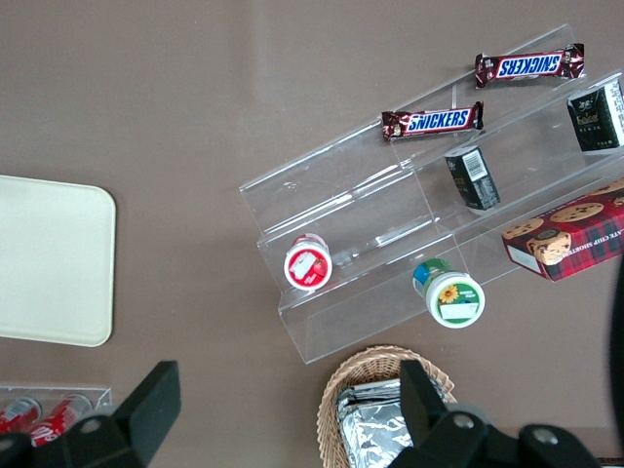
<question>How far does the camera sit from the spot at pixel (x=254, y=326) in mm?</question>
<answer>615 mm.</answer>
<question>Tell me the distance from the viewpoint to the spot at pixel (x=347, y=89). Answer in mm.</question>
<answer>553 mm.</answer>
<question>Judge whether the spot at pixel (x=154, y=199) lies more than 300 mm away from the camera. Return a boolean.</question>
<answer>True</answer>
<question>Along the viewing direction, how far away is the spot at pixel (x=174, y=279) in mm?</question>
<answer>604 mm.</answer>
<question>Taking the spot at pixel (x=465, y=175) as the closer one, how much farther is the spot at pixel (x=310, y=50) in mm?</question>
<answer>95 mm.</answer>
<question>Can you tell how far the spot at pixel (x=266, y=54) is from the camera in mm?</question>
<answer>546 mm.</answer>
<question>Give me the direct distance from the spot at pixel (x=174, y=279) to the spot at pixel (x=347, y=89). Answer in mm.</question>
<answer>389 mm.</answer>
